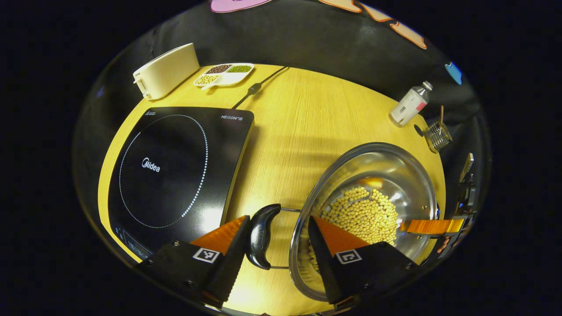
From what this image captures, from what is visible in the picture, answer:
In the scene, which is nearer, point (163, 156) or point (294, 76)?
point (163, 156)

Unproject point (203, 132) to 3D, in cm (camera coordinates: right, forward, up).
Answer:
(-11.1, 17.4, 4.6)

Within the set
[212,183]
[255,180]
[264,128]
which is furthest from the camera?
[264,128]

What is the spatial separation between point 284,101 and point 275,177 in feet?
0.603

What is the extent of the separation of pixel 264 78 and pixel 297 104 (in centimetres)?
13.9

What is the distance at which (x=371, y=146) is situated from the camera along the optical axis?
0.473 feet

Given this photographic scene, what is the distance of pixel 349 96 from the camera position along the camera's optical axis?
30.3 centimetres

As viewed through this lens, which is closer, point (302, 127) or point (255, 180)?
point (255, 180)

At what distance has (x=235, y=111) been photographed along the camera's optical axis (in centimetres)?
19.1

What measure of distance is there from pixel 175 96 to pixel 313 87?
1.220 feet

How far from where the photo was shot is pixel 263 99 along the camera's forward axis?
26.7 centimetres

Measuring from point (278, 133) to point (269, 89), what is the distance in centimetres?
14.2

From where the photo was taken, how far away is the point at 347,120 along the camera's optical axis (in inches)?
10.42

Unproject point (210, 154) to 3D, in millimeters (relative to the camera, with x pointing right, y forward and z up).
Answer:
(-89, 162, 10)

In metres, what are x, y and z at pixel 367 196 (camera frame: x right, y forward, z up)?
(0.137, 0.186, -0.063)

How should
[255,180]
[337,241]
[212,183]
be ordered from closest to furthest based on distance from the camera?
[337,241] < [212,183] < [255,180]

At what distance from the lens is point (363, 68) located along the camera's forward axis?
0.918ft

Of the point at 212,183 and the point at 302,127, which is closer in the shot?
the point at 212,183

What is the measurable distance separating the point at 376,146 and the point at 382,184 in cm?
9.2

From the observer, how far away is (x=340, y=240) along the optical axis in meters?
0.084

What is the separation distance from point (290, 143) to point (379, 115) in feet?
0.891

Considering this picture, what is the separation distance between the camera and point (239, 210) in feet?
0.588

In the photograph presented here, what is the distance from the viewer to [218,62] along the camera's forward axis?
1.114ft
